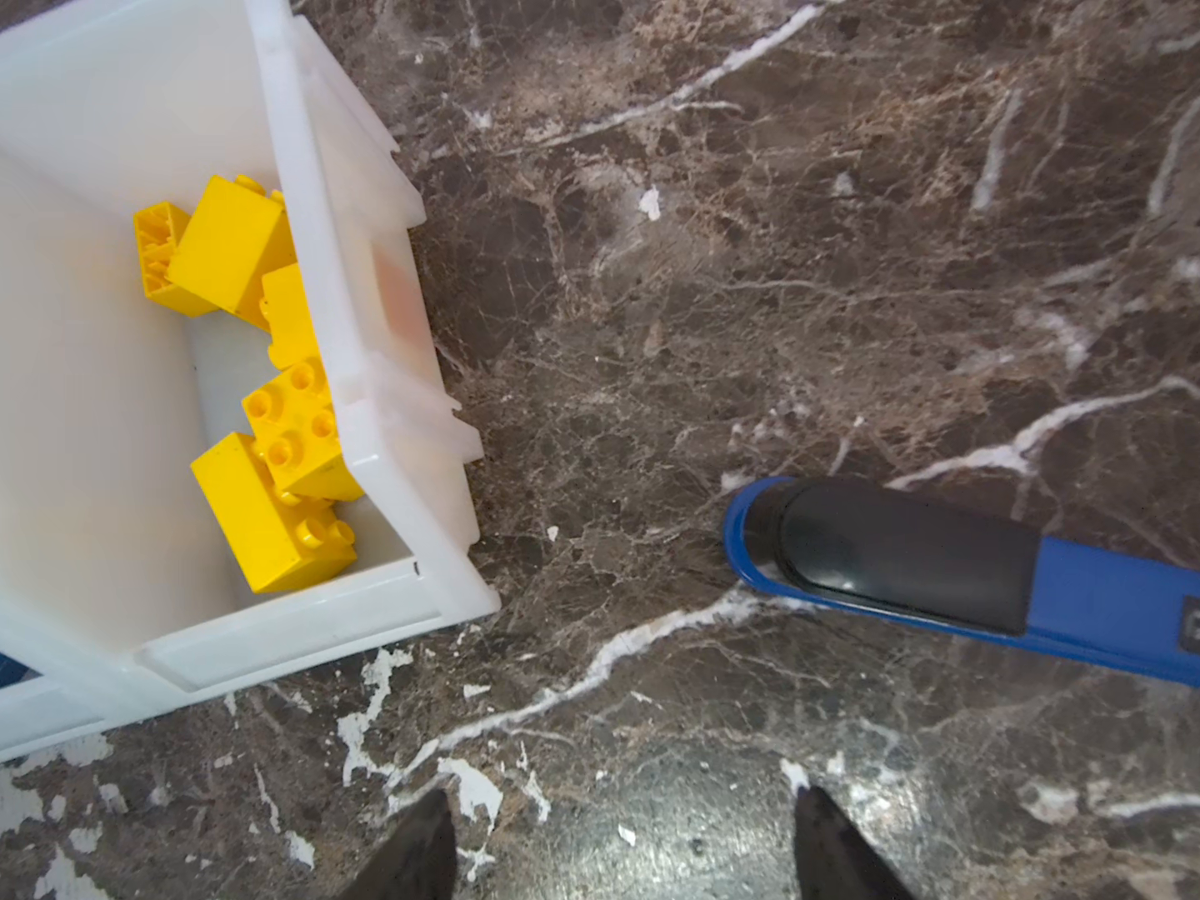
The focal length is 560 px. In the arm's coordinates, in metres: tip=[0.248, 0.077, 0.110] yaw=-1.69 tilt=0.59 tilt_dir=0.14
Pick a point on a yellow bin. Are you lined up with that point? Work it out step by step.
Yellow bin: pixel (380, 434)
Going straight down, the gripper lands at: (665, 687)
Error right in the image ≈ -0.060 m
Error up in the image ≈ 0.068 m
Image right, in the arm's axes = (cos(yaw), sin(yaw)) = (cos(-1.69), sin(-1.69)) = (-0.119, -0.993)
Image up, in the arm's axes = (-sin(yaw), cos(yaw)) = (0.993, -0.119)
Move = error right × image right + error up × image up = -0.060 × (-0.119, -0.993) + 0.068 × (0.993, -0.119) = (0.075, 0.051) m
Goal = tip + move = (0.248, 0.077) + (0.075, 0.051) = (0.323, 0.128) m
Distance to move = √(0.075² + 0.051²) = 0.091 m
Lined up (within 0.02 m)? 0.091 ≥ 0.02, so no
